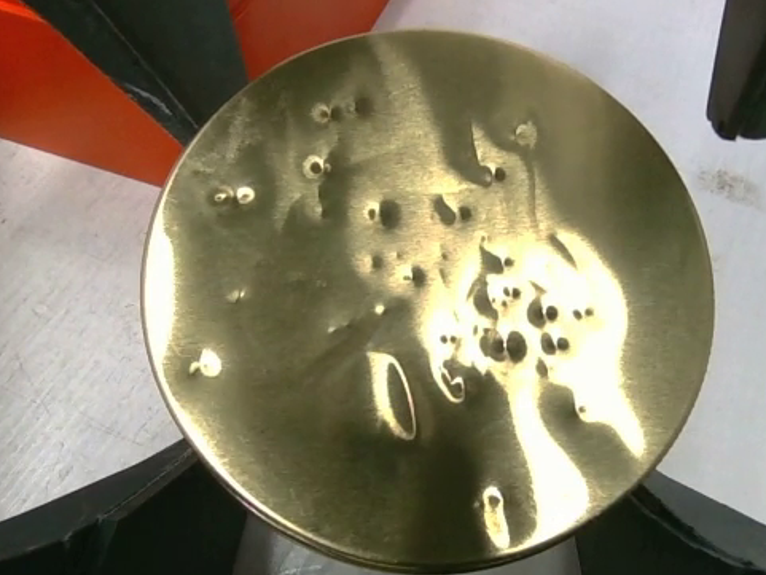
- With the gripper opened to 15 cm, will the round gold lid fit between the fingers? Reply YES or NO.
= YES
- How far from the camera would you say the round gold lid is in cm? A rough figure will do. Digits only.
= 9
